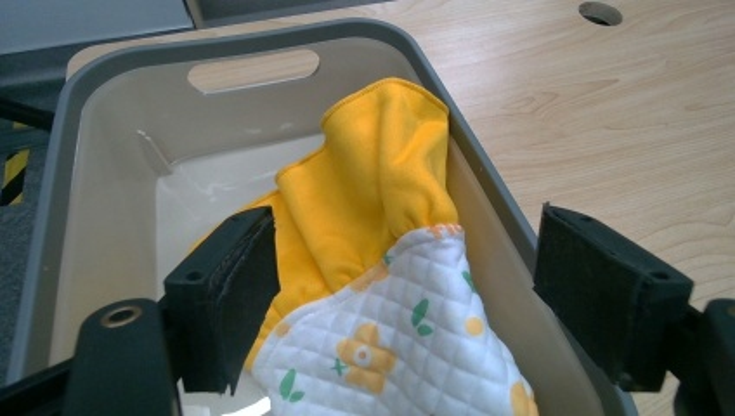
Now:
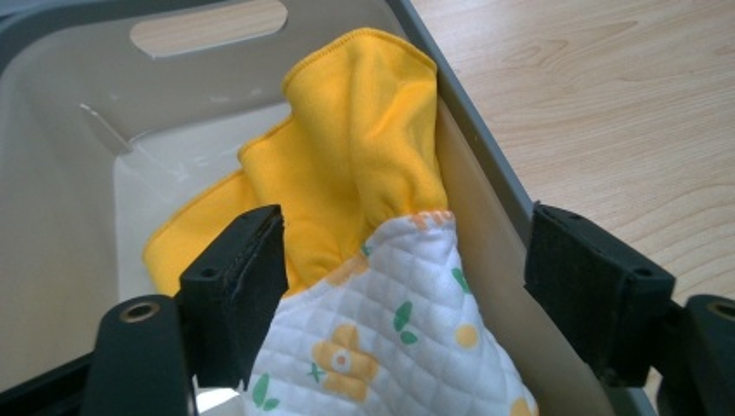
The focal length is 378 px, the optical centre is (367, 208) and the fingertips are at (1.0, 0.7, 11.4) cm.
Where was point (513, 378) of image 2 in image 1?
[513, 366]
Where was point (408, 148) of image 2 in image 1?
[427, 173]
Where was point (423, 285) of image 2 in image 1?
[439, 284]
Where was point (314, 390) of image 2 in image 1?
[336, 383]
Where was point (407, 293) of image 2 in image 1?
[424, 293]
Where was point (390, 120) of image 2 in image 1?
[412, 150]
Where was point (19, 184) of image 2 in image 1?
[91, 193]
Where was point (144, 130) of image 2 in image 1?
[186, 155]
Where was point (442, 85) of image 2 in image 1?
[453, 125]
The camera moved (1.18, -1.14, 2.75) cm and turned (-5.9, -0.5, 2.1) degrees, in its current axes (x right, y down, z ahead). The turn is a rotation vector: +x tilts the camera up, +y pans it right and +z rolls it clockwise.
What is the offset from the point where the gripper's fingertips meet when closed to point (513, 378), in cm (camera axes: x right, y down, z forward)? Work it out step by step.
In image 1: (513, 366)
Lens distortion: small
Without the rotation = (513, 366) rotated by (5.9, 0.5, -2.1) degrees = (516, 317)
Parallax in y = 317 - 378 = -61 px
Pixels from centre = 317 - 208 = 109 px
Depth = (focal length × move down - pixels from centre × move ahead) / parallax = (378 × (-1.14) - 109 × 2.75) / (-61) = (-430.92 - 299.75) / (-61) = -730.67 / (-61) = 12.0 cm
Right of the camera = (x - centre x) × depth / focal length = (513 - 367) × 12.0 / 378 = 4.6 cm
Down from the camera = (y - centre y) × depth / focal length = (378 - 208) × 12.0 / 378 = 5.4 cm
From the fingertips = (right, down, depth) - fingertips = (4.6, 5.4, 12.0) - (1.0, 0.7, 11.4) = (3.6, 4.7, 0.6) cm
Would closing now pinch that exact spot? no
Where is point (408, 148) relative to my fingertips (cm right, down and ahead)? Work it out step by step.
In image 1: (427, 173)
Lens distortion: small
Without the rotation = (427, 173) rotated by (5.9, 0.5, -2.1) degrees = (429, 131)
Parallax in x = 429 - 408 = 21 px
Pixels from centre = 429 - 367 = 62 px
Depth = (focal length × move right - pixels from centre × move ahead) / parallax = (378 × 1.18 - 62 × 2.75) / 21 = (446.04 - 170.5) / 21 = 275.54 / 21 = 13.1 cm
Right of the camera = (x - centre x) × depth / focal length = (408 - 367) × 13.1 / 378 = 1.4 cm
Down from the camera = (y - centre y) × depth / focal length = (148 - 208) × 13.1 / 378 = -2.1 cm
From the fingertips = (right, down, depth) - fingertips = (1.4, -2.1, 13.1) - (1.0, 0.7, 11.4) = (0.4, -2.8, 1.7) cm
Would closing now pinch that exact spot? no
